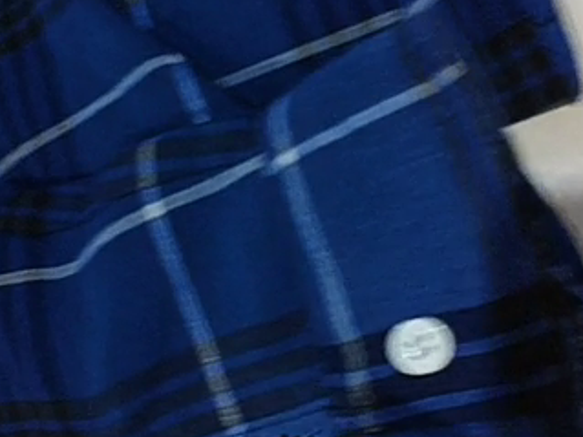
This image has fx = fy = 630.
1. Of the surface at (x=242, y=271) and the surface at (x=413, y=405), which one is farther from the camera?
surface at (x=242, y=271)
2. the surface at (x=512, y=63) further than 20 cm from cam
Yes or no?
no
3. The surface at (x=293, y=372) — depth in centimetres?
14.9
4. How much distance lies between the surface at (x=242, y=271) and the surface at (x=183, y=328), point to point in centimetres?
2.2
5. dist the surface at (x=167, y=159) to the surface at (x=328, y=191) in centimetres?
4.8
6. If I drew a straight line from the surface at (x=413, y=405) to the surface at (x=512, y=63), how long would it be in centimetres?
9.6
